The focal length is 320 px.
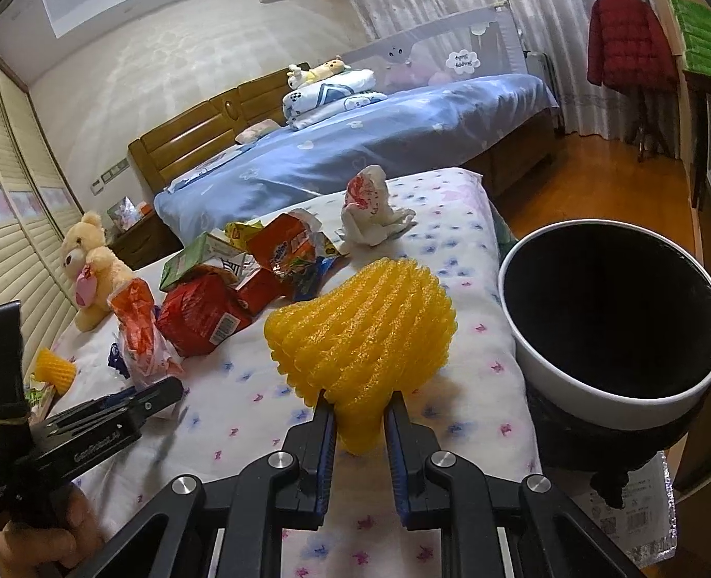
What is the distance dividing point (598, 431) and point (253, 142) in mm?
2584

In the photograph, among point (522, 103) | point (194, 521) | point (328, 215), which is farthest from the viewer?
point (522, 103)

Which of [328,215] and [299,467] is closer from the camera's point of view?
[299,467]

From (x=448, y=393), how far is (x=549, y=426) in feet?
0.253

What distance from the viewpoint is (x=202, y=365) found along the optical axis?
24.2 cm

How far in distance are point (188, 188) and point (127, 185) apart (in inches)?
40.78

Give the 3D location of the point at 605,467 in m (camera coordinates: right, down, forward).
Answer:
(0.170, 0.116, 0.140)

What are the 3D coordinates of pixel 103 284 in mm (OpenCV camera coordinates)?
(-476, -22, 467)

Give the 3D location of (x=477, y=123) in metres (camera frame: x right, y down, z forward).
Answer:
(0.419, -0.583, 0.947)

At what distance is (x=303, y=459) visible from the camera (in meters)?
0.075

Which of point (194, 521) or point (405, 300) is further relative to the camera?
point (405, 300)

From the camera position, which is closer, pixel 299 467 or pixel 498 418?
pixel 299 467

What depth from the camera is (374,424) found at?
0.347ft

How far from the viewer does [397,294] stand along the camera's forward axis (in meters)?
0.128

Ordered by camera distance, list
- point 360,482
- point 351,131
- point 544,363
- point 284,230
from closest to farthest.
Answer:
point 360,482 < point 544,363 < point 284,230 < point 351,131

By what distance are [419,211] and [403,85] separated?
7.264 ft

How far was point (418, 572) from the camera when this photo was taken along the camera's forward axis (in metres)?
0.084

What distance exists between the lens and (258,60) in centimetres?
225.3

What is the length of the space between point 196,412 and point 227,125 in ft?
8.814

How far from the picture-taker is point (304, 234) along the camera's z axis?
0.256 meters

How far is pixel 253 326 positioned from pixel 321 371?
0.174m

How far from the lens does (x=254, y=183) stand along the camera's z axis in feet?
2.082

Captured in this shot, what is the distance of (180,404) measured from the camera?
21.4cm
